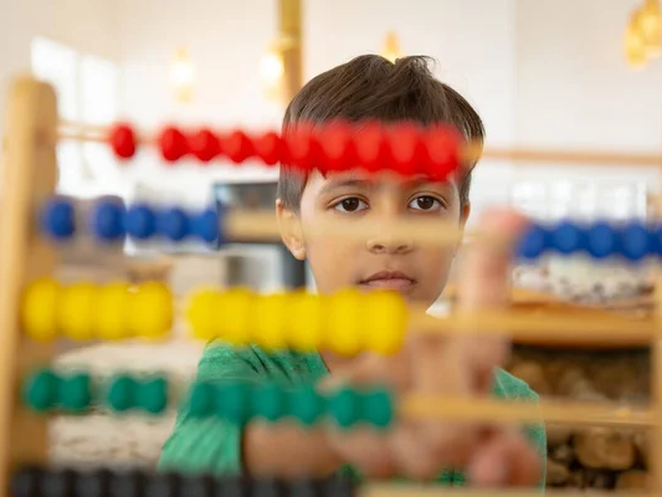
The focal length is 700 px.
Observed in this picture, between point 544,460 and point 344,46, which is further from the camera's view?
point 344,46

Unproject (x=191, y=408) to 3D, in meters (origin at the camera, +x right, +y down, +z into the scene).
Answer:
(-0.11, 0.13, 0.58)

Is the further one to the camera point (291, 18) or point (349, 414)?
point (291, 18)

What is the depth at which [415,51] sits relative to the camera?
567cm

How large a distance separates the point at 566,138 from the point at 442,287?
4.61 metres

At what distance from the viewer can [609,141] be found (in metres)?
5.02

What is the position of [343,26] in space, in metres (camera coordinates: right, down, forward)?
(0.10, -1.84, 5.84)

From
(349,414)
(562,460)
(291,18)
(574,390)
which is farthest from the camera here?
(291,18)

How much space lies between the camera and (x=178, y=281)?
563 cm

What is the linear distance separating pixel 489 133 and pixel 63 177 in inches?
135

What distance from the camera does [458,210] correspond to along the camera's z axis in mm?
974

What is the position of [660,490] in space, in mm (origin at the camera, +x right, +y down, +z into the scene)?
(266, 195, 571)

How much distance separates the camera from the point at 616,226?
60 centimetres

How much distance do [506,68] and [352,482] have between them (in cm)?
547

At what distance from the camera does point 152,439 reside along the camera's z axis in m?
1.39

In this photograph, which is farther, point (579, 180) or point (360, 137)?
point (579, 180)

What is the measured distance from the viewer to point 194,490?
21.3 inches

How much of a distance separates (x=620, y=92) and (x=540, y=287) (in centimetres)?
242

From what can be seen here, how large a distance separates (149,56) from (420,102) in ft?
18.6

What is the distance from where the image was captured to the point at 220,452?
641 mm

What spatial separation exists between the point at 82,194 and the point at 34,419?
18.0 ft

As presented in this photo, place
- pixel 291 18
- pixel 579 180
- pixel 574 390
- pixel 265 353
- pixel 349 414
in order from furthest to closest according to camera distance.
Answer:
1. pixel 579 180
2. pixel 291 18
3. pixel 574 390
4. pixel 265 353
5. pixel 349 414

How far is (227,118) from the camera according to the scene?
6081mm
